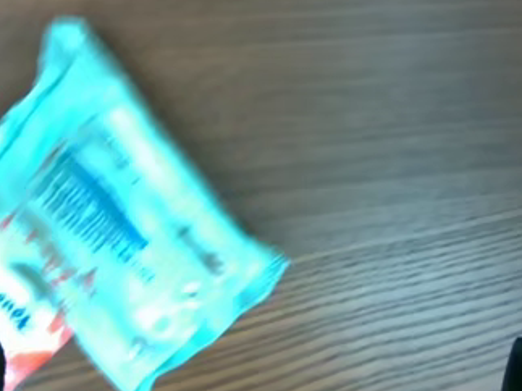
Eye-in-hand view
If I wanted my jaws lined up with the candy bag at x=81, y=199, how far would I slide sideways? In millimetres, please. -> It comes to 57 millimetres left.
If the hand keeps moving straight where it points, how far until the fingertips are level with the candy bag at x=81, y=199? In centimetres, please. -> 8.1 centimetres more.
